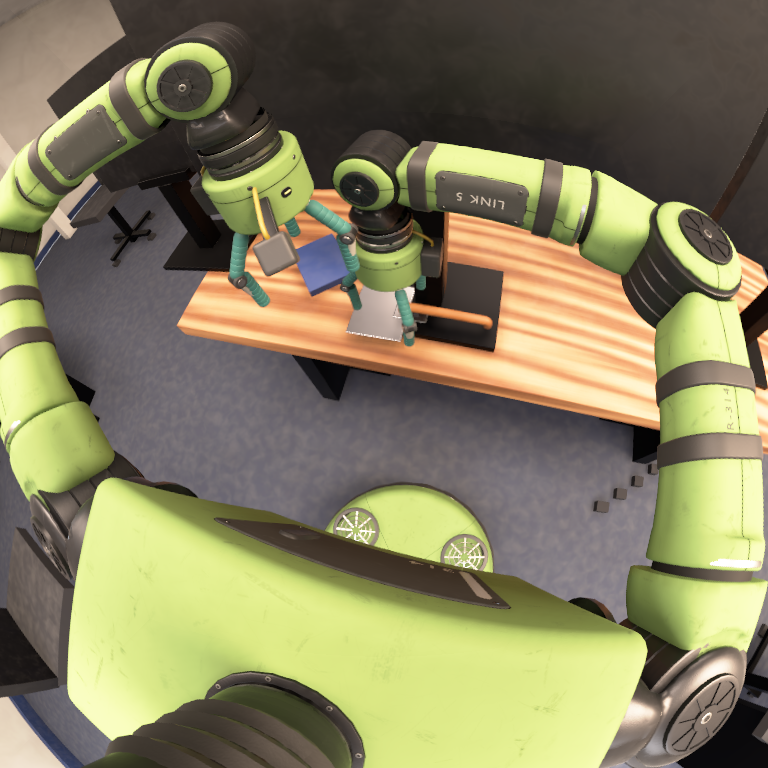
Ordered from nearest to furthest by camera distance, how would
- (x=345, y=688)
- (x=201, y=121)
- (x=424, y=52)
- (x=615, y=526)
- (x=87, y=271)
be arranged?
(x=345, y=688), (x=201, y=121), (x=424, y=52), (x=615, y=526), (x=87, y=271)

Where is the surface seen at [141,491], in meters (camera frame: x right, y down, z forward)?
(-0.123, 0.055, 0.141)

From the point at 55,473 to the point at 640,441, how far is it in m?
1.56

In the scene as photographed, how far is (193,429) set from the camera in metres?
1.41

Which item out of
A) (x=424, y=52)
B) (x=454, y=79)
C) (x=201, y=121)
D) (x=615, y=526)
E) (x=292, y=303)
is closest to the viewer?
(x=201, y=121)

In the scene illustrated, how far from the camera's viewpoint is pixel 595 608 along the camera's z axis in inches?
5.55

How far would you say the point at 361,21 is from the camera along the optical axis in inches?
8.03

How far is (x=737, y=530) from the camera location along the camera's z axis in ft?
0.35

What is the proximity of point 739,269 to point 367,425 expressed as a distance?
124.7 cm

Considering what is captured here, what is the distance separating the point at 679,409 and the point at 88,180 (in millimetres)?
5659

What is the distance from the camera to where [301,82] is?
0.28m

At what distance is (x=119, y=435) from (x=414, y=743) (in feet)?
6.45

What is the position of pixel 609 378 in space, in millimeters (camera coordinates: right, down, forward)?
(402, -10, 530)

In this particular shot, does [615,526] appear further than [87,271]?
No

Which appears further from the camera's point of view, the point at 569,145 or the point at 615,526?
the point at 615,526

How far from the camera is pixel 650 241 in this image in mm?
180

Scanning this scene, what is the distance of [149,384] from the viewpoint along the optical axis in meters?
1.54

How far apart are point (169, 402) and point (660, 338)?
180.1cm

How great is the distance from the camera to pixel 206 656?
3.76 inches

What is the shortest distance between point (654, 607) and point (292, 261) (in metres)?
0.30

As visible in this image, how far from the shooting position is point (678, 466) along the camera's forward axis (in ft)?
0.49

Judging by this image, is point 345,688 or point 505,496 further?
point 505,496

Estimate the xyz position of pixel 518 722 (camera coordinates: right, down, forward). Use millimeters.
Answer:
(48, 121, 75)
